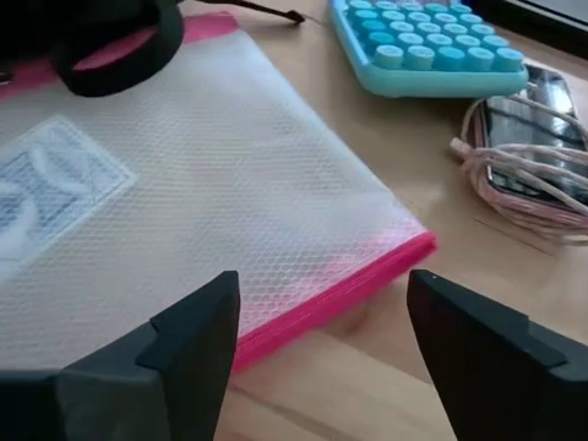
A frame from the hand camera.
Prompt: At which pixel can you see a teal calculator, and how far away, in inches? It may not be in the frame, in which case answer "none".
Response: (426,44), 10 inches

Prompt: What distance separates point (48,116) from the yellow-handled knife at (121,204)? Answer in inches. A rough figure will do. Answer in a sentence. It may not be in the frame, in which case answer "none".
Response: none

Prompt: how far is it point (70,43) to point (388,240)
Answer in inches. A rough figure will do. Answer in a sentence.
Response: As the crow flies, point (70,43) to point (388,240) is 9 inches.

